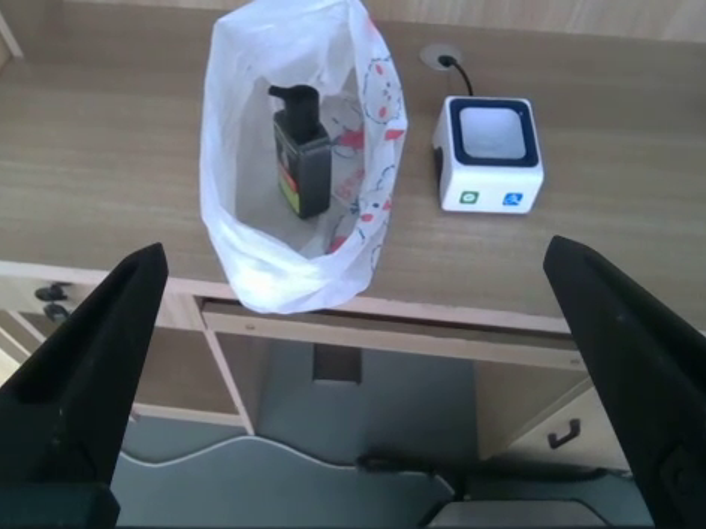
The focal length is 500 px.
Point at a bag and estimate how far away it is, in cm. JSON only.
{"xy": [299, 262], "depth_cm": 39.9}
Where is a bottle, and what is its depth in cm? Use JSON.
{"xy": [302, 144], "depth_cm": 45.0}
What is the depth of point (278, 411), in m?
1.149
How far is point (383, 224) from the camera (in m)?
0.465
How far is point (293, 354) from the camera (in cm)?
122.4
